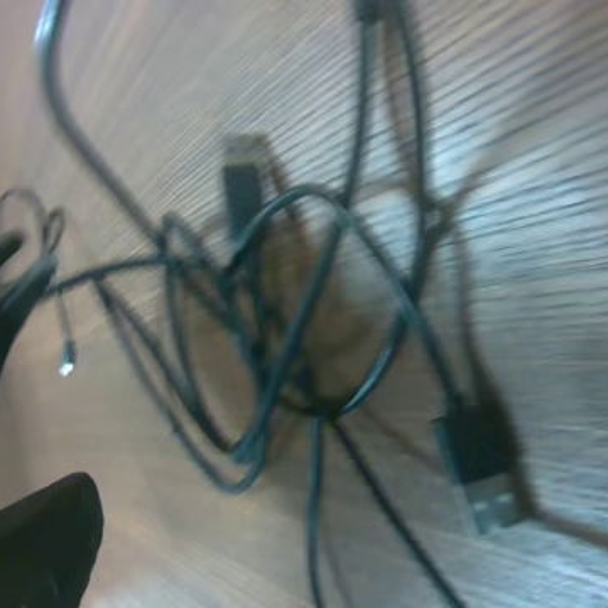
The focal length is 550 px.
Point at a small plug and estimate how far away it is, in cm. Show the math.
Pixel: (472, 429)
Endpoints: (464, 405), (504, 525)
Size in the image = sqrt((504 - 464)^2 + (525 - 405)^2) = 126 px
Actual size: about 3.0 cm
Depth = focal length * actual size / size in the image = 550 * 3.0 / 126 = 13.1 cm
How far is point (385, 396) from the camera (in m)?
0.158
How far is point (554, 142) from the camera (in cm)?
10.8
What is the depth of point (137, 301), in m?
0.307
